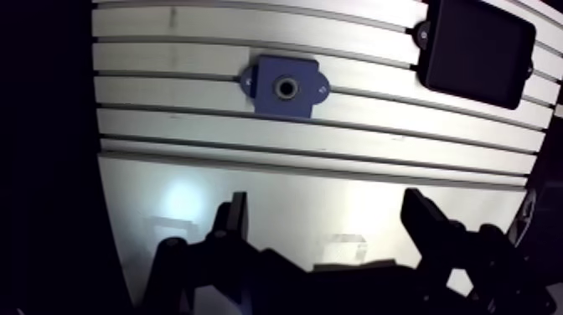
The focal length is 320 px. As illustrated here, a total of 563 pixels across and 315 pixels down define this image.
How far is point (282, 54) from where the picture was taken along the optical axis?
1.325 feet

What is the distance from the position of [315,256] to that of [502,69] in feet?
1.491

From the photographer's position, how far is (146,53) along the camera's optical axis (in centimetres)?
39.8

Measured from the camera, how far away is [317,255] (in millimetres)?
551

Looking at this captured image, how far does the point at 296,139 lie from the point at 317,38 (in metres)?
0.147

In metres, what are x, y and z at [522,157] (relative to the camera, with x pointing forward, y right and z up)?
(0.474, 0.483, 0.007)

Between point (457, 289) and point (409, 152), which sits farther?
point (457, 289)

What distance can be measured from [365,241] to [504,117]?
0.334 metres

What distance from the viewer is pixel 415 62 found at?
0.404 m

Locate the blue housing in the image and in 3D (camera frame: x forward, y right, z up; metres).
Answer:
(286, 86), at (0.402, 0.021, 0.094)

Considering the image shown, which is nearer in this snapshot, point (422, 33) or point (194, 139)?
point (422, 33)

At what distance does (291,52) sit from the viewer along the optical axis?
0.402 metres

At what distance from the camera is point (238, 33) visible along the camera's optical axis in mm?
390

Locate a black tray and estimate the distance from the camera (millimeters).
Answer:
(476,51), 388 millimeters

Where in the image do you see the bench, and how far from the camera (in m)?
(210, 134), 0.456 m

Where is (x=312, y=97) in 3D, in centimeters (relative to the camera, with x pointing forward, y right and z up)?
(40.6, 5.6, 8.1)

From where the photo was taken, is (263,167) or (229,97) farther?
(263,167)

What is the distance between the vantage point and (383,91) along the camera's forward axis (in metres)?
0.426

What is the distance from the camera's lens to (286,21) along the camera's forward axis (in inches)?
15.06

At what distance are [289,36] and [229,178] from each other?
0.729 feet
